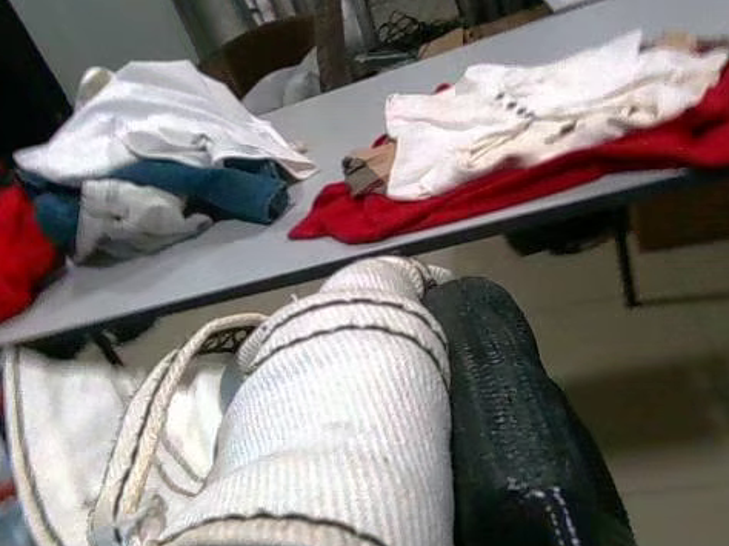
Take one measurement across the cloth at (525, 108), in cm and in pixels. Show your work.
Physical size: about 34.5 cm
Endpoints: (398, 148), (716, 49)
Apparent size = sqrt((716 - 398)^2 + (148 - 49)^2) = 333 px
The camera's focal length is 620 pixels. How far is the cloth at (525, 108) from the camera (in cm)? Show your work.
Depth = focal length * physical size / apparent size = 620 * 34.5 / 333 = 64.2 cm
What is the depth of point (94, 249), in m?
0.833
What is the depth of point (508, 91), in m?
0.757
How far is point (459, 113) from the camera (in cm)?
74.2
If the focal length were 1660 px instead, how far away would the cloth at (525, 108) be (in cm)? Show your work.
Depth = focal length * physical size / apparent size = 1660 * 34.5 / 333 = 172.0 cm
